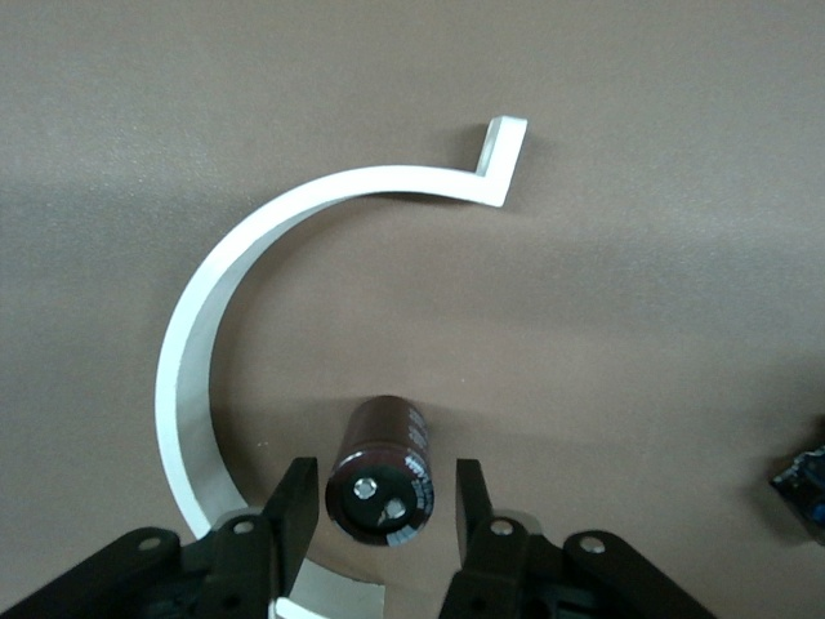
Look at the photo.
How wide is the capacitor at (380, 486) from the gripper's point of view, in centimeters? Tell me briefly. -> In reality, the capacitor at (380, 486) is 2.7 centimeters wide.
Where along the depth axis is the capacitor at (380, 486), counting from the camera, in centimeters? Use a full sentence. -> The capacitor at (380, 486) has a depth from the camera of 13.5 centimeters.
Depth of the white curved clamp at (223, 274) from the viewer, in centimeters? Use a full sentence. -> The camera is separated from the white curved clamp at (223, 274) by 14.5 centimeters.
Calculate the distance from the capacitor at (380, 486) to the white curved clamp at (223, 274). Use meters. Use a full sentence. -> The distance separating the capacitor at (380, 486) and the white curved clamp at (223, 274) is roughly 0.075 meters.
